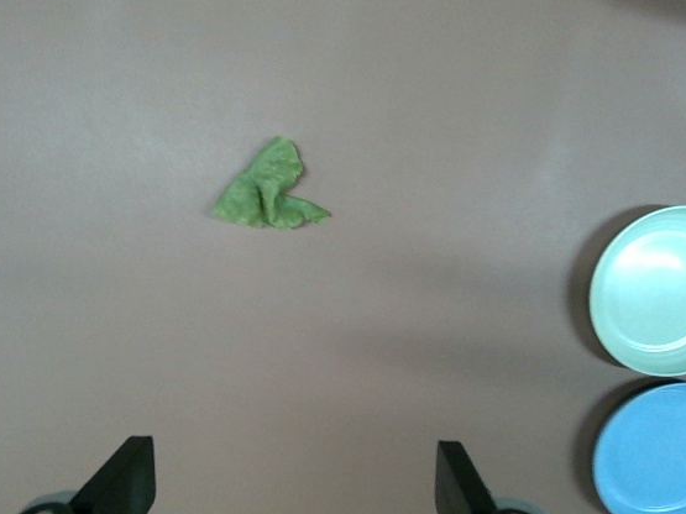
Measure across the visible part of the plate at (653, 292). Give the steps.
Physical size ~ 18.9 cm
Edge pixels: (653, 211), (653, 374)
Apparent size = 374 - 211 = 163 px
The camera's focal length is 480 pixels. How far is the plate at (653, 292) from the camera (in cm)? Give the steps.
Depth = focal length * physical size / apparent size = 480 * 18.9 / 163 = 55.7 cm
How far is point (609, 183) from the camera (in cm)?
54.4
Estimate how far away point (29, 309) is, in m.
0.554
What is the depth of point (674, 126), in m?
0.535
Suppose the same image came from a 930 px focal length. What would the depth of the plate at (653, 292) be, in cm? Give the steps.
Depth = focal length * physical size / apparent size = 930 * 18.9 / 163 = 107.8 cm
